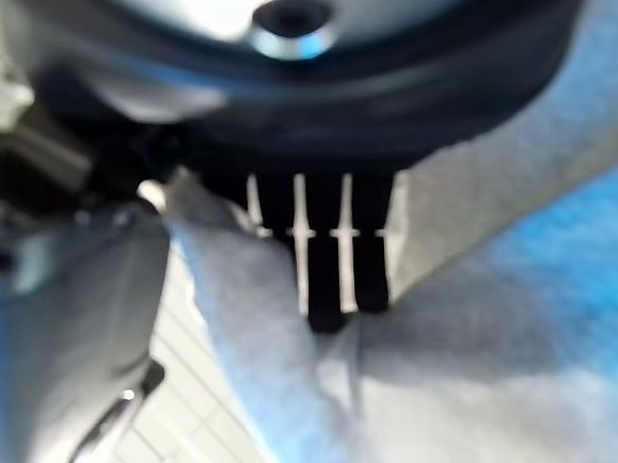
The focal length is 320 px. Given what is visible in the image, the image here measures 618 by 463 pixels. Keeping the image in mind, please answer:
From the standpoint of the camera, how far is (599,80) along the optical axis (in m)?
0.08

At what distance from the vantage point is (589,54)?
77mm

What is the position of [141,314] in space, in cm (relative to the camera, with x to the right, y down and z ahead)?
(-3.9, 1.9, 7.5)

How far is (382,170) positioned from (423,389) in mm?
60

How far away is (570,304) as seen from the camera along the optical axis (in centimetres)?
8.2

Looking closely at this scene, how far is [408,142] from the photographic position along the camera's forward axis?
0.07 m

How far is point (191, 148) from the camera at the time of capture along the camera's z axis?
0.222 ft

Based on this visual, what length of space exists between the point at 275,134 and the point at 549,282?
0.08 metres

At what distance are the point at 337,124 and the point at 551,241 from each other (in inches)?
2.63

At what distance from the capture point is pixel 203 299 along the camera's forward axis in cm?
8.4

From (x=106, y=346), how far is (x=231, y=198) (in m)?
0.05

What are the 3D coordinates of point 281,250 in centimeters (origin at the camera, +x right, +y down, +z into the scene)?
(-0.8, 0.6, 9.6)

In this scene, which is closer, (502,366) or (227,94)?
(227,94)

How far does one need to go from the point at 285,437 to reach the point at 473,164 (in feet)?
0.28

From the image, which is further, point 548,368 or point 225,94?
point 548,368

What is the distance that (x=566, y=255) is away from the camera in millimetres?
83

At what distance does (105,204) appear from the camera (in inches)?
2.26

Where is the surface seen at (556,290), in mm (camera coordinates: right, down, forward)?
(66, 16, 84)

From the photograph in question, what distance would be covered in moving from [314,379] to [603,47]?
0.351ft

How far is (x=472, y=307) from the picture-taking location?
91 millimetres
